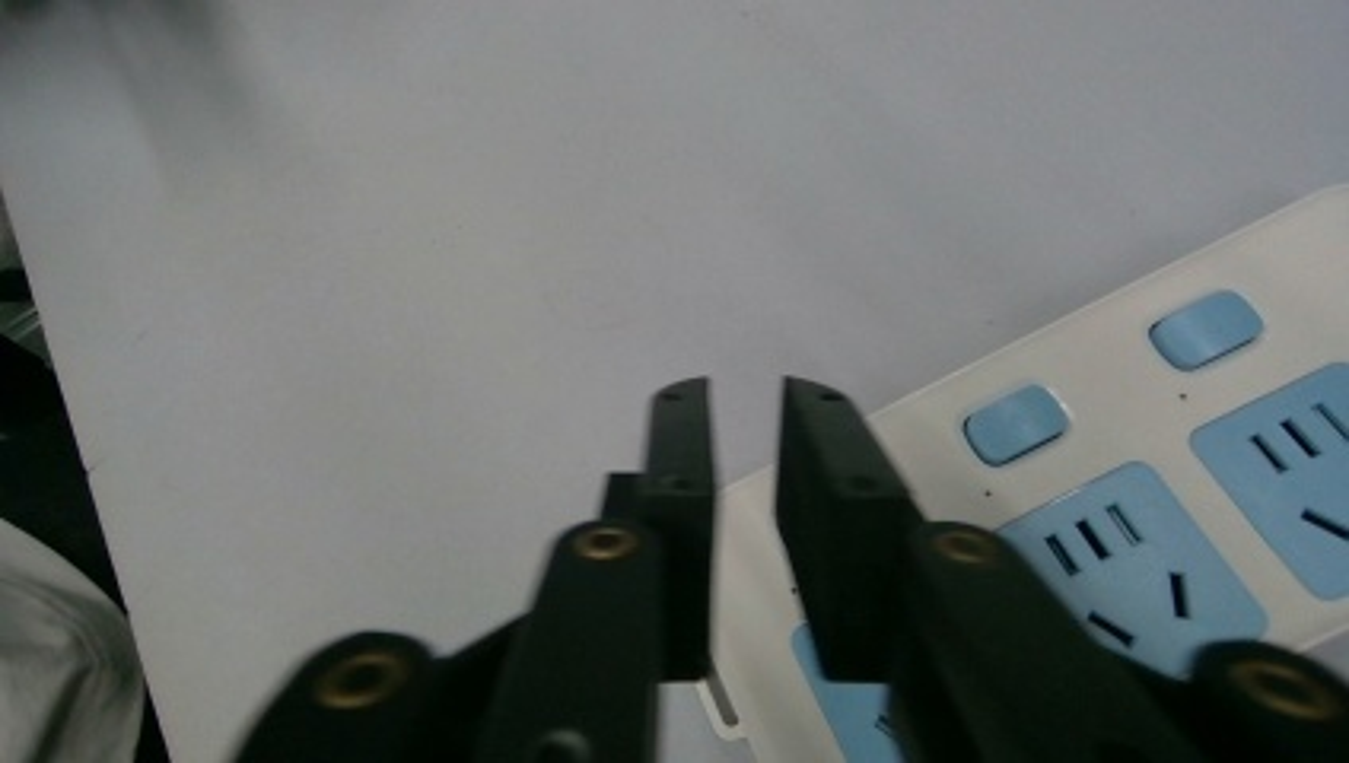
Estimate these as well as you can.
gripper aperture needed for the blue switch at (1016,424)? (Unit: meters) Reply in plain English.
It's about 0.01 m across.
Measure longest side of the blue switch at (1016,424). (Unit: meters) Reply in plain English.
0.02 m or so.
